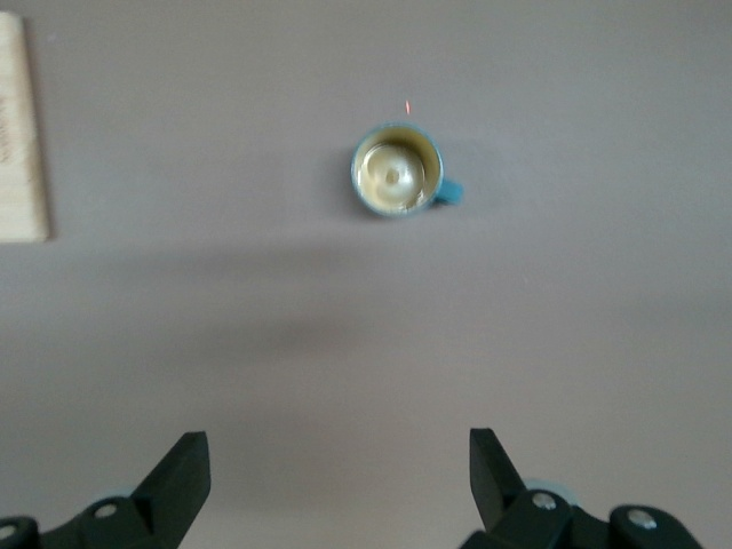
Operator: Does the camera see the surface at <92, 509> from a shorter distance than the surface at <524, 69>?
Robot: Yep.
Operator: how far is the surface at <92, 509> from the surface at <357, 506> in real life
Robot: The segment joining the surface at <357, 506> and the surface at <92, 509> has a length of 0.499 metres.
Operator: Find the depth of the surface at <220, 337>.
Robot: Measured from the camera, the surface at <220, 337> is 0.521 metres away.
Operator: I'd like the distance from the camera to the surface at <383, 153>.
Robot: The depth of the surface at <383, 153> is 0.474 metres.
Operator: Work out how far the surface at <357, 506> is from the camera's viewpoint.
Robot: The surface at <357, 506> sits 0.544 metres from the camera.
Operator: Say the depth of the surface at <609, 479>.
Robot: The camera is separated from the surface at <609, 479> by 0.530 metres.
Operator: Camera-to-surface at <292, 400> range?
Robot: The camera sees the surface at <292, 400> at a depth of 0.528 metres.
